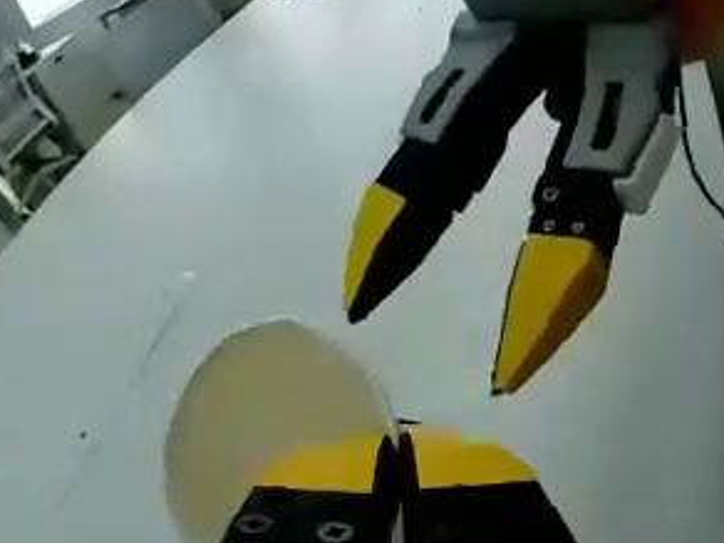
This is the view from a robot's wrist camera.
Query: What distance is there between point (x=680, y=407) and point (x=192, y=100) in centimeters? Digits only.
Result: 101.3
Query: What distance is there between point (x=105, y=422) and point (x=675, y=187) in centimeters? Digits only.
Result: 63.3
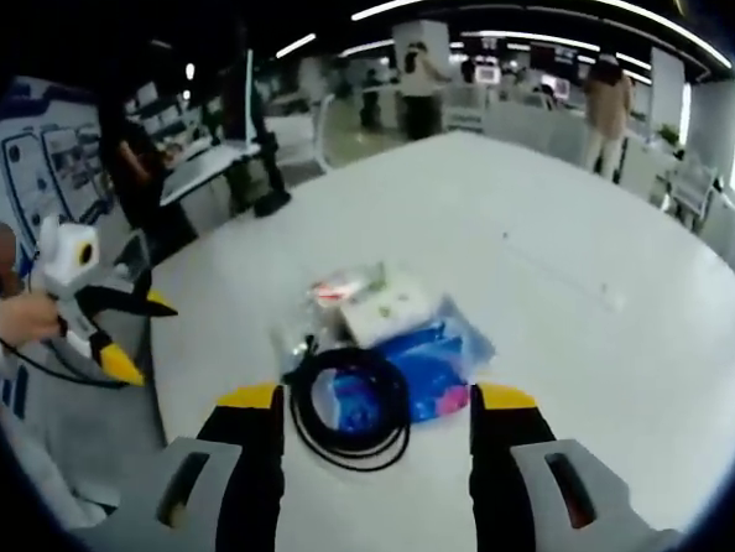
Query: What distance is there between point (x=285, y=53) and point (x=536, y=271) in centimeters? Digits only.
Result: 514.9
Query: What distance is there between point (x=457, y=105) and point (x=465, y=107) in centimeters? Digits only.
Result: 10.4
